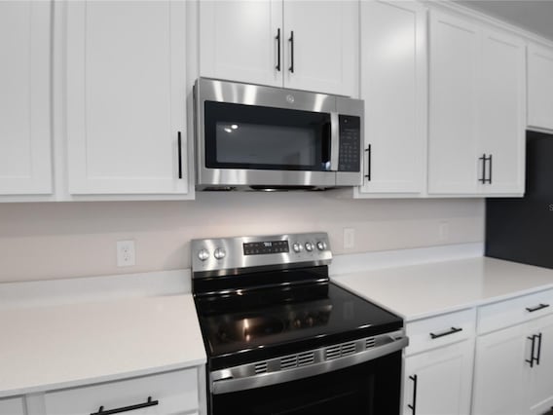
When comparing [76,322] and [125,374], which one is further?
[76,322]

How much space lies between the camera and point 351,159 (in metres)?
1.33

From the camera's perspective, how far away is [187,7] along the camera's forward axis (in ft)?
3.61

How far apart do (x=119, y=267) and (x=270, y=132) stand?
0.93 metres

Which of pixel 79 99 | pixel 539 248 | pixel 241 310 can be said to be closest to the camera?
pixel 79 99

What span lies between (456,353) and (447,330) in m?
0.13

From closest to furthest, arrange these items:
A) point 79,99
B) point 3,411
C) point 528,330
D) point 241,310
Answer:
point 3,411
point 79,99
point 241,310
point 528,330

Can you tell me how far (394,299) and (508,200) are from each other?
4.57 ft

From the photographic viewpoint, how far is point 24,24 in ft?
3.05

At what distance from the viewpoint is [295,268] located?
1.52 meters

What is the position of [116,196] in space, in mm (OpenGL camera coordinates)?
(-606, 42, -1056)

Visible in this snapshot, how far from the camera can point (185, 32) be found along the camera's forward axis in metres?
1.10

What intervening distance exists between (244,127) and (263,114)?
3.8 inches

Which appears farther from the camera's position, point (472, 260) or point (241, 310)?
point (472, 260)

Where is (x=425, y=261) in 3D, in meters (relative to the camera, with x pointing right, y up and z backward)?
(1.03, -0.37, -1.97)

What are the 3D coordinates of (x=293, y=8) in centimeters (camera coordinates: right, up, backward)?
(7, 87, -124)

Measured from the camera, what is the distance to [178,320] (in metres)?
1.07

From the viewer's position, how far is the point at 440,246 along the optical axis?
79.8 inches

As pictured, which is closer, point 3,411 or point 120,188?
point 3,411

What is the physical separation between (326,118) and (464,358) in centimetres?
125

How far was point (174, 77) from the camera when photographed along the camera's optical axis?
1.09 metres

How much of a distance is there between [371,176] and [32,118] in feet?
4.59

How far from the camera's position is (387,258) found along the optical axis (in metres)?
1.84
